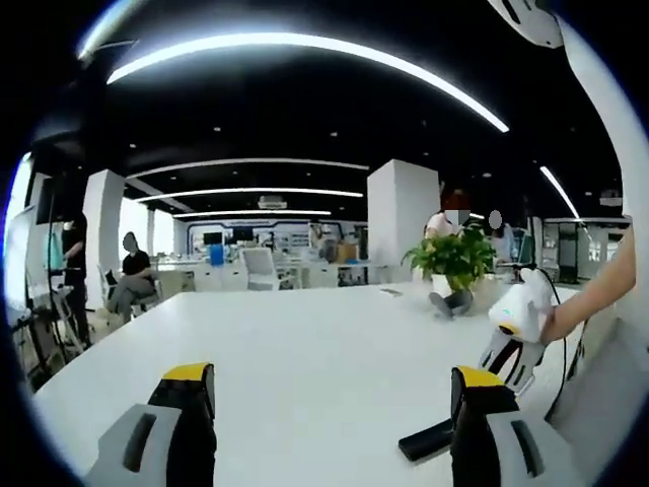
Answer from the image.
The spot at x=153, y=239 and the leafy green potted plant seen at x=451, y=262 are 19 feet apart.
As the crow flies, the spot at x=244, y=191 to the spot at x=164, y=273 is 10 feet.
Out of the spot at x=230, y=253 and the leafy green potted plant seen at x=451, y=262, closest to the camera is the leafy green potted plant seen at x=451, y=262.
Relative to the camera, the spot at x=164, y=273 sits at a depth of 7 feet.
